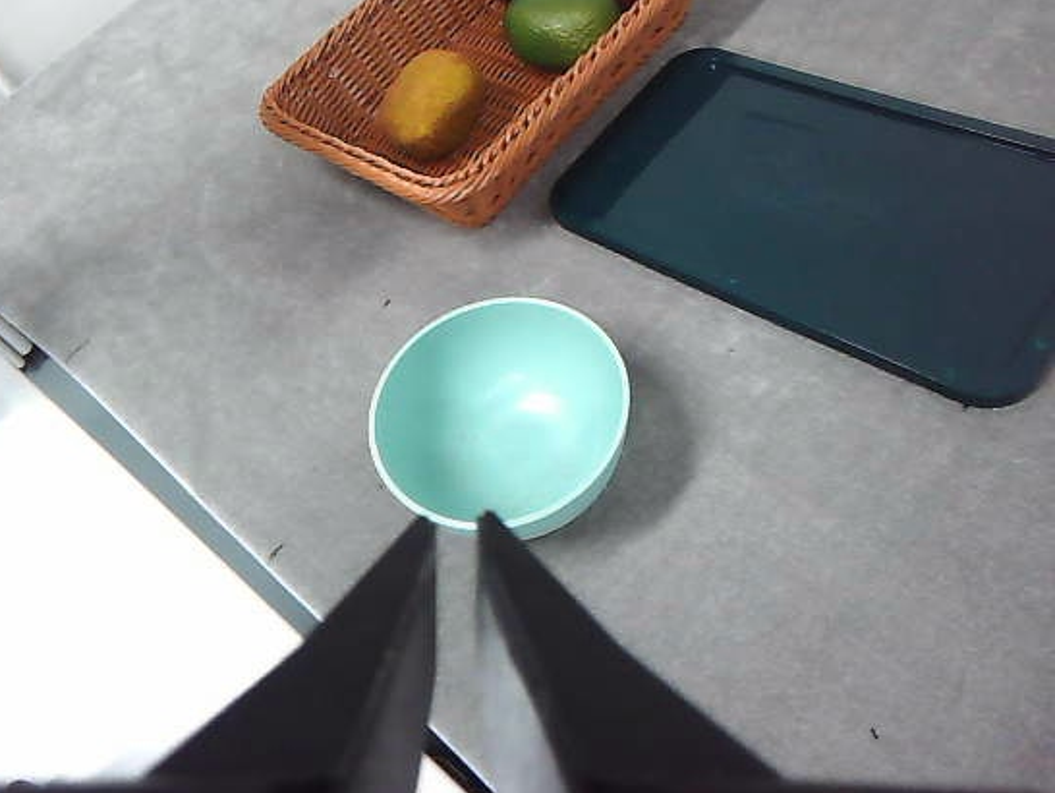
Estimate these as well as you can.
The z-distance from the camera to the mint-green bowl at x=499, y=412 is 43 cm.
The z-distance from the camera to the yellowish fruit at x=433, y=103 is 52 cm.
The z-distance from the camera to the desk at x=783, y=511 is 38 cm.
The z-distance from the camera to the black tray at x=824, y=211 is 46 cm.
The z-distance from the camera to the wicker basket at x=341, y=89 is 59 cm.
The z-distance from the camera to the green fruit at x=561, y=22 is 54 cm.
